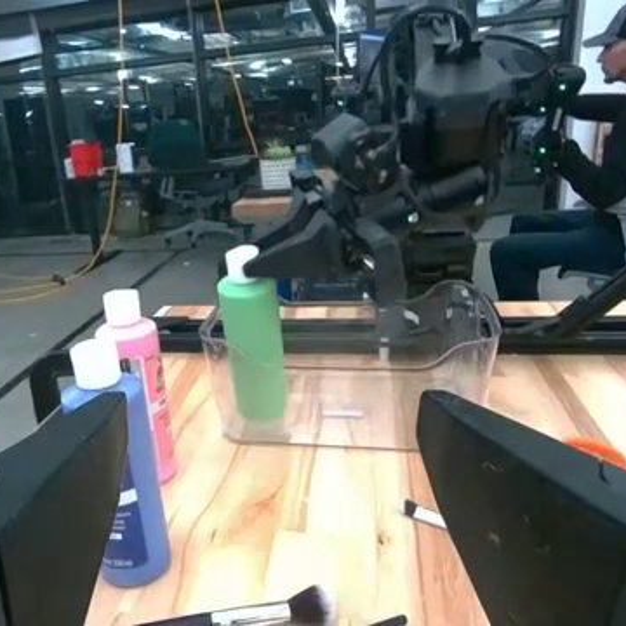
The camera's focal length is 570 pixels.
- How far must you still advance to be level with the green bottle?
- 34.8 centimeters or so.
